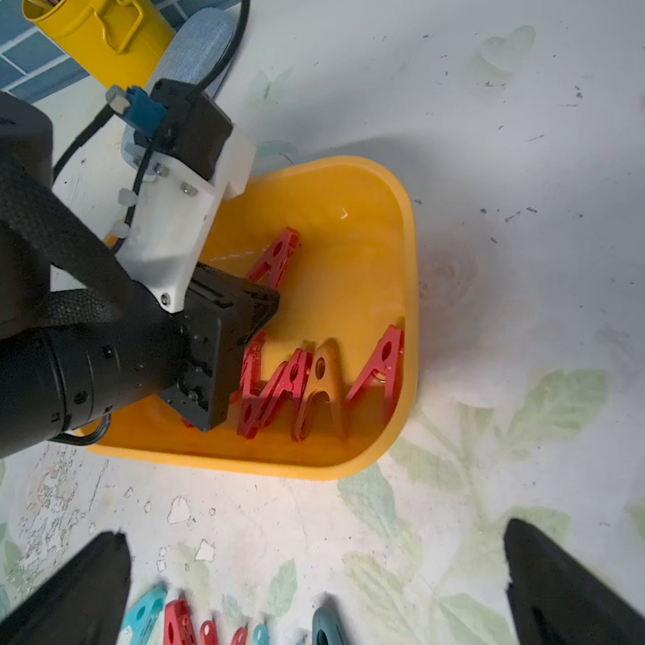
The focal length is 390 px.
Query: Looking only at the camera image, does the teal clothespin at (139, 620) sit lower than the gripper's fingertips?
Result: Yes.
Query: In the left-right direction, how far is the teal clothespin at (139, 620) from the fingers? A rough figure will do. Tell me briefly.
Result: Maybe 117 mm left.
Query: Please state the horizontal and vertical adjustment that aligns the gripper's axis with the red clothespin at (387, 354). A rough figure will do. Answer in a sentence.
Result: It's 50 mm right and 39 mm down.
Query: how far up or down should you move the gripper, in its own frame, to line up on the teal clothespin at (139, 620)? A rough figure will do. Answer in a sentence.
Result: You need 210 mm down.
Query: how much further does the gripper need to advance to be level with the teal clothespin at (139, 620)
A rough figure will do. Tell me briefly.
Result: Close to 94 mm.
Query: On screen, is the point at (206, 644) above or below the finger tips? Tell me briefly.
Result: The point at (206, 644) appears below the finger tips in the photo.
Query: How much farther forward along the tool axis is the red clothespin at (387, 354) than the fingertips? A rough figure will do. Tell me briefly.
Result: The red clothespin at (387, 354): 147 mm.
